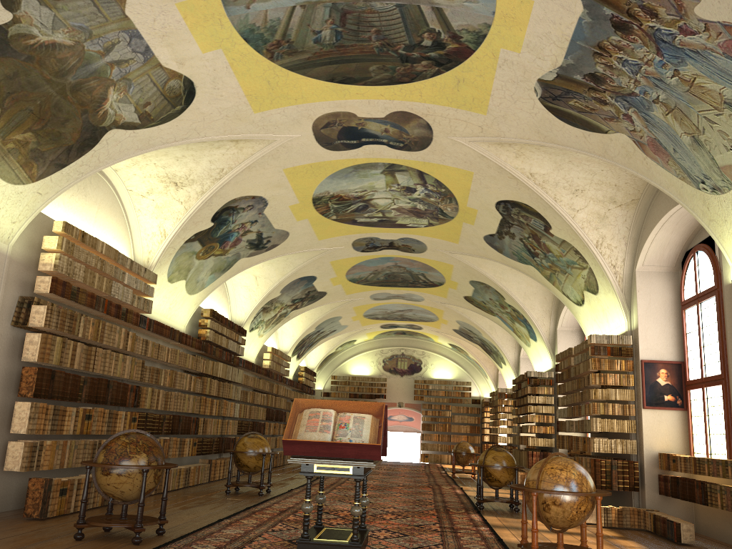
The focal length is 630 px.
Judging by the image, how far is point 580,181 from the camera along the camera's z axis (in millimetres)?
12793

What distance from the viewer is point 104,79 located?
9.40 meters

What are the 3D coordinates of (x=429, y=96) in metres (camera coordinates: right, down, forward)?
(1.13, -3.37, 11.23)

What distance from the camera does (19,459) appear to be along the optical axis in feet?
32.3

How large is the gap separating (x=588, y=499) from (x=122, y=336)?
9.35 m

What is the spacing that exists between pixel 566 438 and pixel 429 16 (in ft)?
34.5

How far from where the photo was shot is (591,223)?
44.1 feet

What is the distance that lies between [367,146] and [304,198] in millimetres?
3076

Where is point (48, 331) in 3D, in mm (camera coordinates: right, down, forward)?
(-5416, 753, 10804)

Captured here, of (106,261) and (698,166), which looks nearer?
(698,166)

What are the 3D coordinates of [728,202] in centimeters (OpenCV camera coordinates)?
(499, -116, 873)

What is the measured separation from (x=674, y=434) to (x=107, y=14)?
12472 mm

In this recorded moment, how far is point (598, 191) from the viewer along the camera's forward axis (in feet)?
42.4

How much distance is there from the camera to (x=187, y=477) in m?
15.7

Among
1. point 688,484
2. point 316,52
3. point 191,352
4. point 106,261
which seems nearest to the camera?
point 316,52

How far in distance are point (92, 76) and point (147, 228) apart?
5.61m

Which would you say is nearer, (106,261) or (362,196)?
(106,261)

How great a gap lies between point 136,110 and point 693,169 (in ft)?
28.2

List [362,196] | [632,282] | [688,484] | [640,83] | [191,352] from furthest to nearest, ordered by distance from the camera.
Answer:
[191,352] → [362,196] → [632,282] → [688,484] → [640,83]

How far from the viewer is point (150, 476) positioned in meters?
8.56

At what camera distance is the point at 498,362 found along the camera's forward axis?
3160 centimetres

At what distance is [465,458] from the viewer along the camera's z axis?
24982 millimetres
